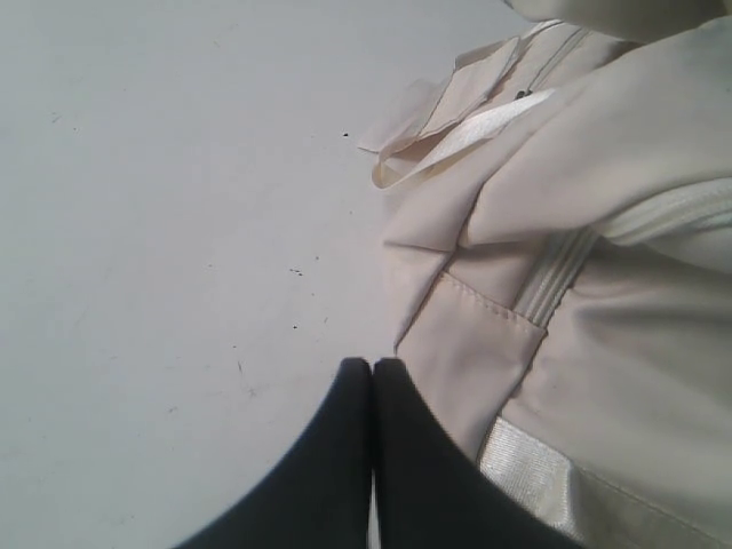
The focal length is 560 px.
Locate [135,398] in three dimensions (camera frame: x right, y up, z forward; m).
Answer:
(-0.107, -0.070, 0.266)

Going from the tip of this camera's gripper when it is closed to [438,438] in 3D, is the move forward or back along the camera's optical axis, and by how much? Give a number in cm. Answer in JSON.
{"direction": "back", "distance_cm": 3.5}

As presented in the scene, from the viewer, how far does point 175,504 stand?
0.755 ft

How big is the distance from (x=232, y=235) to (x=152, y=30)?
32.8 cm

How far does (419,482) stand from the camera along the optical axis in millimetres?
73

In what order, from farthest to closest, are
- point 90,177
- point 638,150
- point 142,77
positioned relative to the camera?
point 142,77, point 90,177, point 638,150

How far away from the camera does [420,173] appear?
298 millimetres

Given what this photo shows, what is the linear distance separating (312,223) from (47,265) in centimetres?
15.6

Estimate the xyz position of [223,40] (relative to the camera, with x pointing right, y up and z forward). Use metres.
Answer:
(-0.137, 0.204, 0.555)

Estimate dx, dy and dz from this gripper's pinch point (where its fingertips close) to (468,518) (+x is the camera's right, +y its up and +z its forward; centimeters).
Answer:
(1.0, 0.1, -5.5)

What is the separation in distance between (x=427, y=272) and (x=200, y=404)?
0.122m

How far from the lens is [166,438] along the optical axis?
0.251 m

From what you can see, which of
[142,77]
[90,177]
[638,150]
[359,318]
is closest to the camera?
[638,150]

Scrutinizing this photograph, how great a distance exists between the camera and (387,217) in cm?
36.5

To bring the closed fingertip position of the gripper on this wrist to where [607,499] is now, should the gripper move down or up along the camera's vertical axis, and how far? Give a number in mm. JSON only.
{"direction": "down", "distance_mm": 56}

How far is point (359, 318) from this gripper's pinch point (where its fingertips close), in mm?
183

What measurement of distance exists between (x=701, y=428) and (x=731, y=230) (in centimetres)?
9.3

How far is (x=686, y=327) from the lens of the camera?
0.195 metres

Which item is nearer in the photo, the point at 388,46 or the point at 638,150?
the point at 638,150

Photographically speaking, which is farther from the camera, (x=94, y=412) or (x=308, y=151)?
(x=308, y=151)

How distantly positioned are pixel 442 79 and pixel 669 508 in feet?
1.286

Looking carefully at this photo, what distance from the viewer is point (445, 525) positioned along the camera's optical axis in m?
0.063

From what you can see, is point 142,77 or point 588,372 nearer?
point 588,372

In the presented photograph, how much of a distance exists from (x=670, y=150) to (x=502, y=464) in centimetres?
13.4

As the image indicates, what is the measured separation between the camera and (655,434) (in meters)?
0.198

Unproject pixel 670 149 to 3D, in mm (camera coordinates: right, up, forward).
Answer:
(76, 25, 141)

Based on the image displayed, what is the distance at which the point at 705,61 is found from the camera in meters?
0.146
